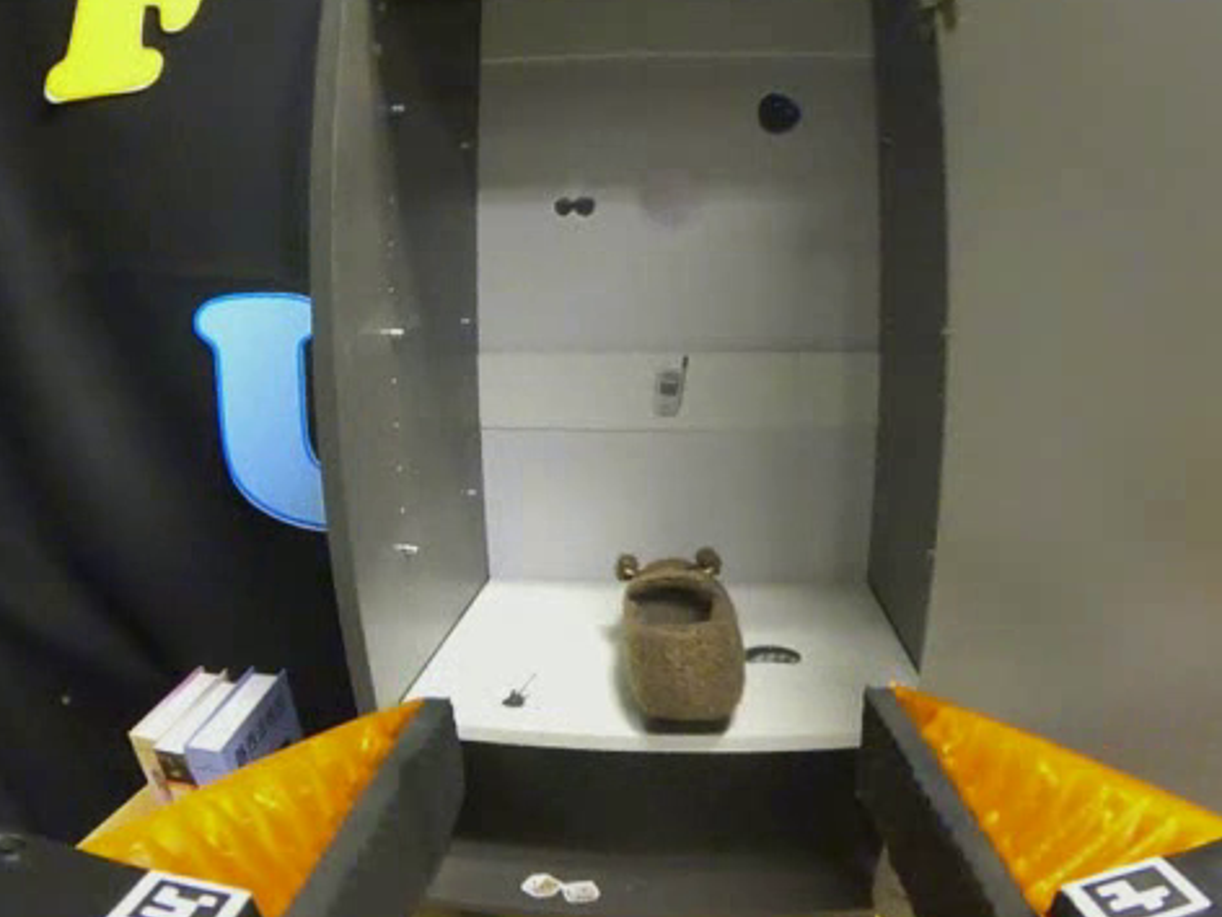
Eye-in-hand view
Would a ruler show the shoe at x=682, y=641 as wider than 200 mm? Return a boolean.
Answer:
false
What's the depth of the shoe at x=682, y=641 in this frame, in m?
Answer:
~0.493 m
